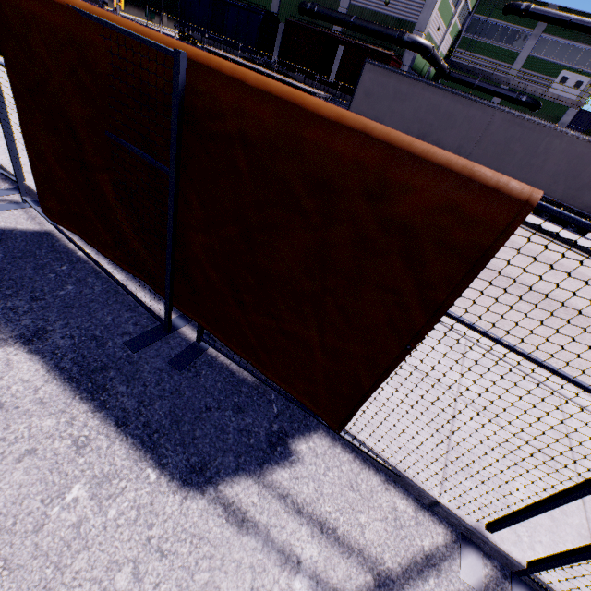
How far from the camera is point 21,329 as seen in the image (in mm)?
2557

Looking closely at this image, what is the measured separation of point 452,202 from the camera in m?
1.35

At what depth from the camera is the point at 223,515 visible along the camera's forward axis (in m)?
1.98

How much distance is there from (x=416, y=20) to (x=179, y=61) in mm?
35981

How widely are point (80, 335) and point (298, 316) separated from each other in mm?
2069

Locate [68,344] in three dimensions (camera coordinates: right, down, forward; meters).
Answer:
(-1.97, 0.43, 2.57)

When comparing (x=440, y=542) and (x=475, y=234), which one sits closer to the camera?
(x=475, y=234)

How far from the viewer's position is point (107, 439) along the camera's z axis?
212cm

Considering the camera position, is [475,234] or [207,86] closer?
[475,234]

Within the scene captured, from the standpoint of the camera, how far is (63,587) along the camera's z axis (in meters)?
1.55

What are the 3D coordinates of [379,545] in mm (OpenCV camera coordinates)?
(605, 1788, 2115)

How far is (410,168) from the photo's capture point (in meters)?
1.38

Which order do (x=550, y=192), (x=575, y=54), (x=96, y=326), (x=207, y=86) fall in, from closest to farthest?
(x=207, y=86) → (x=96, y=326) → (x=550, y=192) → (x=575, y=54)

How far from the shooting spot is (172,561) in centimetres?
174

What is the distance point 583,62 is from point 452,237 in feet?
167

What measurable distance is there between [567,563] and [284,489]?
1.92 m

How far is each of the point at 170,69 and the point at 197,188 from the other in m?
0.68

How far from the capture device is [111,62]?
1.95m

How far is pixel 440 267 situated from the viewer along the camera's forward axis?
1.49 meters

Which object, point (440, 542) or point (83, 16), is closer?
point (83, 16)

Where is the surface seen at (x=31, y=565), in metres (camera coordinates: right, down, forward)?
(-1.41, 1.44, 1.58)

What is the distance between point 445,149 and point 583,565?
1843cm

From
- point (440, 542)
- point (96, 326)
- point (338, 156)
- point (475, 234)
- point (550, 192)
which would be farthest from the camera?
point (550, 192)
